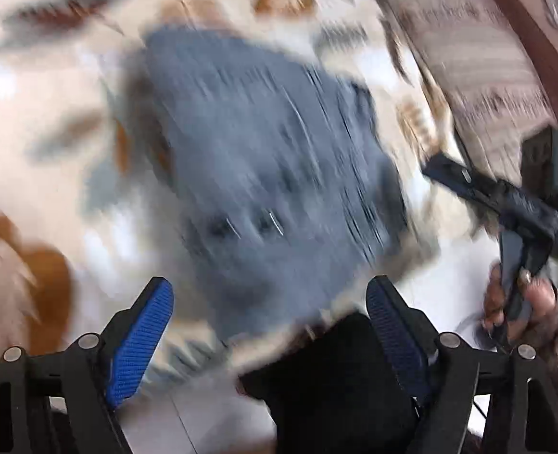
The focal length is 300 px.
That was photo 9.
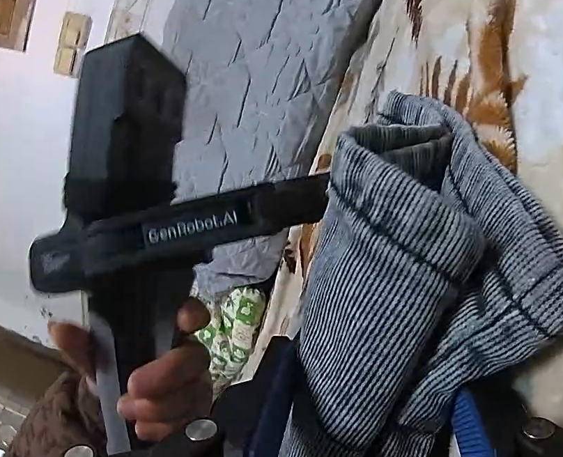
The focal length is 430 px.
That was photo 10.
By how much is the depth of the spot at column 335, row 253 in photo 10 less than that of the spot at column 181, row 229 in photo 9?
3.9 in
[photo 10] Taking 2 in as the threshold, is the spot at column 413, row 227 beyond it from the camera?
yes
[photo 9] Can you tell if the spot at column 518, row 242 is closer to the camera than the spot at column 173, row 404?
yes
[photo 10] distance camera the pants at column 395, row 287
3.6 in
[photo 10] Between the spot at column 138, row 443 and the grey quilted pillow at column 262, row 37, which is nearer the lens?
the spot at column 138, row 443
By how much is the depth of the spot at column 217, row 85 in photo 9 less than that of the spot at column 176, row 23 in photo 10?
18.7 in
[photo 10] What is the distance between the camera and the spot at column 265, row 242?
27.7 in
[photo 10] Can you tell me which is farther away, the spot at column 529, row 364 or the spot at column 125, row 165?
the spot at column 125, row 165
